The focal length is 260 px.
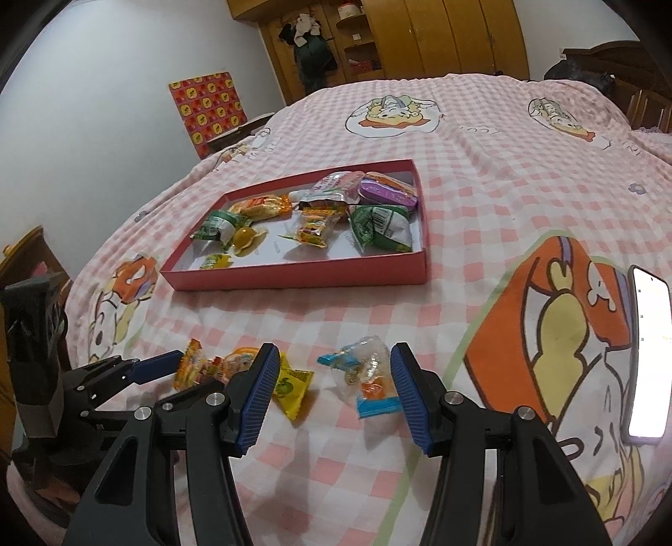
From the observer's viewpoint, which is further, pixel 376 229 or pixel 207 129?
pixel 207 129

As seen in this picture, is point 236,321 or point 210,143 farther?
point 210,143

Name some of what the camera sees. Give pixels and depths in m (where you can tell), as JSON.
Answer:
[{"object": "lit phone", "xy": [648, 357]}, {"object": "red tray", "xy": [293, 275], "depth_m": 0.196}, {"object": "clear blue-ended packet", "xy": [370, 378]}, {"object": "yellow packet", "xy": [290, 388], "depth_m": 0.145}]

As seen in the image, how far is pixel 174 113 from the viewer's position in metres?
1.388

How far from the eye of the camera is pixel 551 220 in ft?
0.504

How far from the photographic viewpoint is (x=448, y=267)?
184 millimetres

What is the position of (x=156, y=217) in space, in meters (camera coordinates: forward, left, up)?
(0.483, 0.419, 0.151)

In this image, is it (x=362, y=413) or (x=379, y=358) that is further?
(x=379, y=358)

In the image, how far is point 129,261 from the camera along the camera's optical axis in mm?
339

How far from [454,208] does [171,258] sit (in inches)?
12.36

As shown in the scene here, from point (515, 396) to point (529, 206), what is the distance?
0.164m

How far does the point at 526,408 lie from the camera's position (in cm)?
6.2

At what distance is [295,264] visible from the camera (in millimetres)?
185

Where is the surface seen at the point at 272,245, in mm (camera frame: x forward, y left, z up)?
(263, 67, 38)

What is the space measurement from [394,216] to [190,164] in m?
2.103

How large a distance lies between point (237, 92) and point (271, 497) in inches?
118.35

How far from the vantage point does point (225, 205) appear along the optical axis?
350mm

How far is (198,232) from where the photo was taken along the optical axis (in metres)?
0.284
